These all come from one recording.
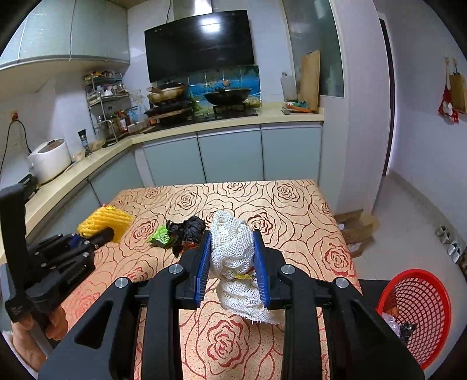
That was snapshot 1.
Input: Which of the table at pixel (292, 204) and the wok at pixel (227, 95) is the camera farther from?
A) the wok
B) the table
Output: A
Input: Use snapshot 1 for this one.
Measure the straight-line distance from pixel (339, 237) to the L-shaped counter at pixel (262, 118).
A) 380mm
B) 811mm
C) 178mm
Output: B
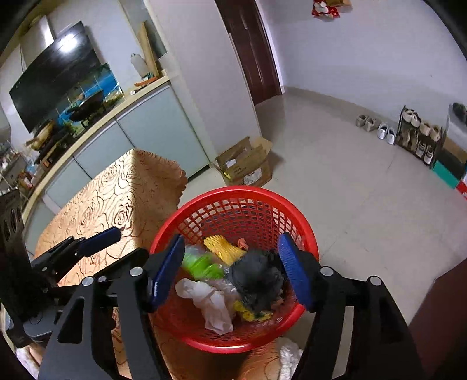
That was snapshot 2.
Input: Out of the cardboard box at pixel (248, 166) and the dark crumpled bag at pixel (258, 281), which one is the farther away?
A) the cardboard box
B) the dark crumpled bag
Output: A
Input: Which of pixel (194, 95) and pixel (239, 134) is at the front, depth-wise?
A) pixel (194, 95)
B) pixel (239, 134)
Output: A
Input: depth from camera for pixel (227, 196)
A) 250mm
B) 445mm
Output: A
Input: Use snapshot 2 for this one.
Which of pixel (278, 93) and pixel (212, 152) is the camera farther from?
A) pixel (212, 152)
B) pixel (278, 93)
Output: B
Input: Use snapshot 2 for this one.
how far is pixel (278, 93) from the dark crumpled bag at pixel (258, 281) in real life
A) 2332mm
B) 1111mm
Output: A
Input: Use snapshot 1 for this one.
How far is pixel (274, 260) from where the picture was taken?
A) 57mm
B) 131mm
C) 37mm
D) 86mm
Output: D
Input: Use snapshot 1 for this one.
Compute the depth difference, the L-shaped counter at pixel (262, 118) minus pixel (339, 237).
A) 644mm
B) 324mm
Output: A
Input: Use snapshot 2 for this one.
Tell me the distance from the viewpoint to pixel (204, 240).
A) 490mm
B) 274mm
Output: B
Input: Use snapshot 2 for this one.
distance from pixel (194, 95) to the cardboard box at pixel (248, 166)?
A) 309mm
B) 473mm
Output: B
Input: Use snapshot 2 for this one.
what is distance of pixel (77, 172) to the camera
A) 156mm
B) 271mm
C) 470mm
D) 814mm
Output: D
